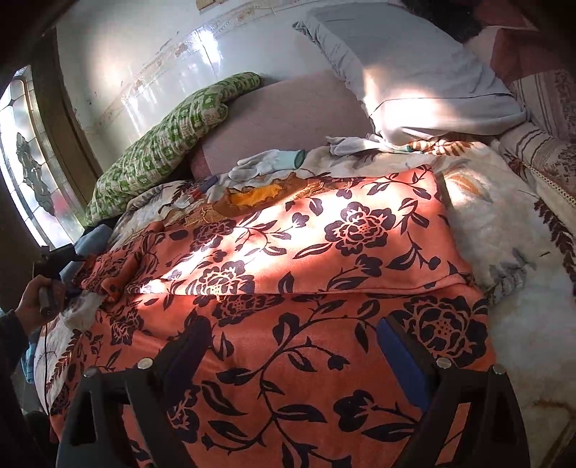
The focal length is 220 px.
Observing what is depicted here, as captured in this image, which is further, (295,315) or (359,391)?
(295,315)

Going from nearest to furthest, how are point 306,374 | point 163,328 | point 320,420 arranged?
1. point 320,420
2. point 306,374
3. point 163,328

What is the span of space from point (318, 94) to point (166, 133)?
389 mm

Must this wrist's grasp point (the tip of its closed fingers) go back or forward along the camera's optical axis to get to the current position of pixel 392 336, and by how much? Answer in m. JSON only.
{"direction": "back", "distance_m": 0.041}

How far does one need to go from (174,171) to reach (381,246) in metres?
0.612

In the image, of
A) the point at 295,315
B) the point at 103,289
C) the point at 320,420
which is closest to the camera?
the point at 320,420

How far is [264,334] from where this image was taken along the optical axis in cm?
15.4

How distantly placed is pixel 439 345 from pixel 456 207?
6.95 inches

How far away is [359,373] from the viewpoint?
0.119 meters

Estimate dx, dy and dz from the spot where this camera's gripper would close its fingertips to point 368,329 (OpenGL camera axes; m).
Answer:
(0.048, -0.013, -0.004)

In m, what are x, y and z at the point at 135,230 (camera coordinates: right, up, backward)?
(-0.413, 0.061, -0.476)

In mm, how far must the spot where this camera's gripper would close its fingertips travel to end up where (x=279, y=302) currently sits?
54

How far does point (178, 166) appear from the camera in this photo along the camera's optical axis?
21.71 inches

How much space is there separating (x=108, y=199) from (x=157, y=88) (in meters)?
0.565

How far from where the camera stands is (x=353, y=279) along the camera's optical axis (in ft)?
0.568

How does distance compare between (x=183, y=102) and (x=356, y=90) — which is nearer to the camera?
(x=356, y=90)

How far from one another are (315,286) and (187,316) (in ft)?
0.447

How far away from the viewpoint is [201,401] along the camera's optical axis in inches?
4.87

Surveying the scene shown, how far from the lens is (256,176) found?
1.465 feet

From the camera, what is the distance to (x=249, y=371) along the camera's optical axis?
0.456ft

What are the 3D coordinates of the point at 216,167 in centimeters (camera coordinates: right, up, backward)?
(-20.2, 22.8, -53.4)

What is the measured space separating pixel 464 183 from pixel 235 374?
0.337m

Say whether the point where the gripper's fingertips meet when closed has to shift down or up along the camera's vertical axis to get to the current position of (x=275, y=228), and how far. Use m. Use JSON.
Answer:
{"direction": "up", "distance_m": 0.065}

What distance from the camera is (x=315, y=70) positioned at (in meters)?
0.554

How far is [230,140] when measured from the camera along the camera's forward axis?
490 millimetres

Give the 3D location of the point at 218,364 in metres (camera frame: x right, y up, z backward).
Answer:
(-0.056, -0.085, -0.147)

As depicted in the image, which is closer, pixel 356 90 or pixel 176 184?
pixel 356 90
